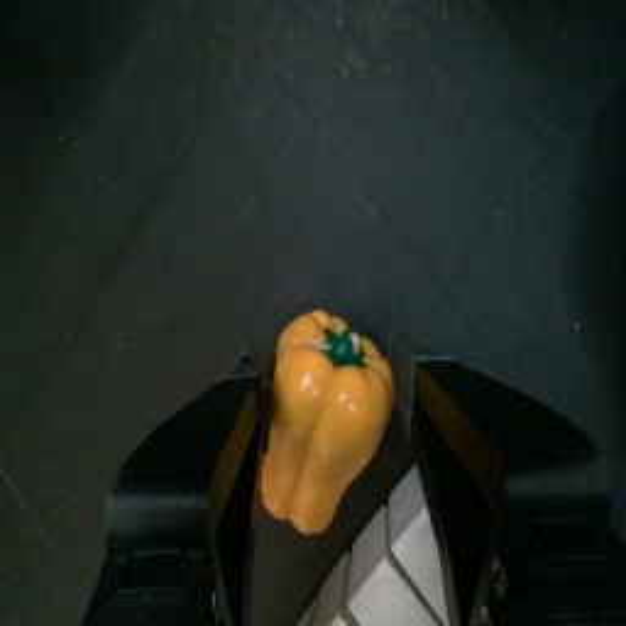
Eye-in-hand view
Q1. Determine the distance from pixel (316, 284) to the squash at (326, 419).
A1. About 50 mm, straight-line.

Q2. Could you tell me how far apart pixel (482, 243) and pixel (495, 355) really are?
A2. Somewhere around 33 mm.

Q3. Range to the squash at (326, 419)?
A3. The depth is 124 mm.

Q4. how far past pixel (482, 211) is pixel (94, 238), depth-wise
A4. Roughly 29 mm farther from the camera.

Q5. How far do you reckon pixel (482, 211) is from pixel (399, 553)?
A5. It's about 101 mm.

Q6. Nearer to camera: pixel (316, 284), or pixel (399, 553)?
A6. It looks like pixel (399, 553) is nearer.

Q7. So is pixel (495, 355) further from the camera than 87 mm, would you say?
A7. yes

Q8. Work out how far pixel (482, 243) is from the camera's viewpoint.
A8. It's about 149 mm away.

